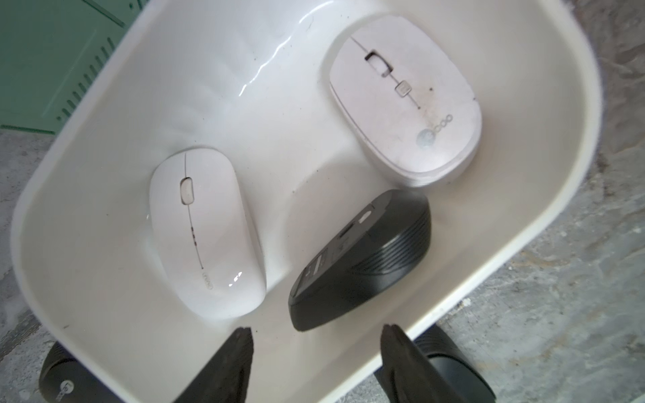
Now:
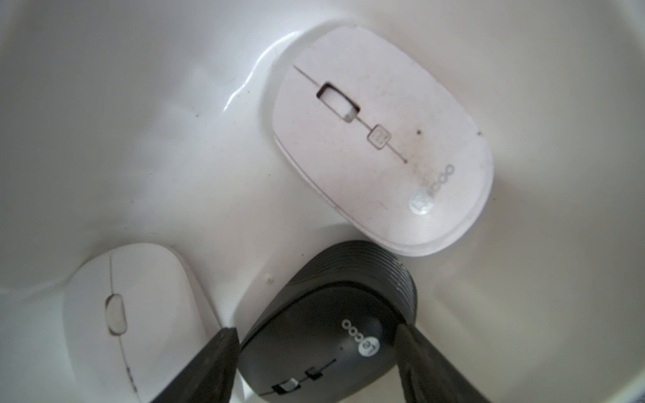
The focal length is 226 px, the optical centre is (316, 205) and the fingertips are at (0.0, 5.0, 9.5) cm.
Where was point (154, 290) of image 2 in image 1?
[214, 180]
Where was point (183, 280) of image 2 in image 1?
[233, 177]
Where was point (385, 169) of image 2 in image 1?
[404, 111]
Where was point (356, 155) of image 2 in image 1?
[385, 101]
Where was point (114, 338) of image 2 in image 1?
[184, 206]
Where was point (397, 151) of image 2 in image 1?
[414, 100]
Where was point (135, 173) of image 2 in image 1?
[209, 93]
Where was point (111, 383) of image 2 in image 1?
[180, 237]
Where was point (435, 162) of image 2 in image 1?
[439, 111]
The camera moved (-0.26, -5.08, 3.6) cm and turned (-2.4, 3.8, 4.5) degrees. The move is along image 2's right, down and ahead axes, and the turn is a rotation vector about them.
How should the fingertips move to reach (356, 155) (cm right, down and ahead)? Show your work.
Same point in image 1: (385, 101)
Lens distortion: small, but non-square pixels can throw off triangulation
Estimated depth ≈ 8.5 cm
Right of the camera = (x - centre x) · depth / focal length = (356 - 316) · 8.5 / 226 = 1.5 cm
Down from the camera = (y - centre y) · depth / focal length = (155 - 205) · 8.5 / 226 = -1.9 cm
Offset = (right, down, depth) - fingertips = (1.5, -1.9, 8.5) - (0.0, 5.0, 9.5) = (1.5, -6.9, -1.0) cm
Is that point where the fingertips would close? no
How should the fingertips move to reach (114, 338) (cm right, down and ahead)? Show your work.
Same point in image 1: (184, 206)
Lens distortion: small
Corrected for the turn = (184, 206) rotated by (2.4, -3.8, -4.5) degrees = (163, 208)
Shift in y = 208 - 338 = -130 px
Pixels from centre = 208 - 205 = 3 px
Depth = (focal length · move down - pixels from centre · move ahead) / shift = (226 · (-5.08) - 3 · 3.6) / (-130) = (-1148.08 - 10.8) / (-130) = -1158.88 / (-130) = 8.9 cm
Right of the camera ≈ -8.0 cm
Down from the camera ≈ 4.9 cm
Offset = (right, down, depth) - fingertips = (-8.0, 4.9, 8.9) - (0.0, 5.0, 9.5) = (-8.0, -0.1, -0.6) cm
Is that point where the fingertips would close? no
